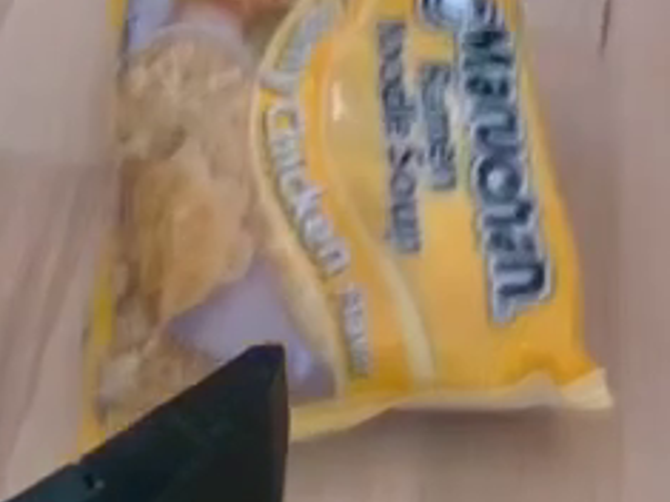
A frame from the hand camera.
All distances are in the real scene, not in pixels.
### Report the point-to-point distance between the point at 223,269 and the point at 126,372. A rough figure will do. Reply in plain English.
Around 3 cm.

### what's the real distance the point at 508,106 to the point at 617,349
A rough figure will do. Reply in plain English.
About 7 cm apart.

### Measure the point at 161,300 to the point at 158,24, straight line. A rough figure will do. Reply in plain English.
They're about 8 cm apart.

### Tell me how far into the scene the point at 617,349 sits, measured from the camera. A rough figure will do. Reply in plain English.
Roughly 23 cm.

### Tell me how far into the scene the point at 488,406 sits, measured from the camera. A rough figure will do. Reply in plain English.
Around 20 cm.

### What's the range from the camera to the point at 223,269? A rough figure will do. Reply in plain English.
About 20 cm.

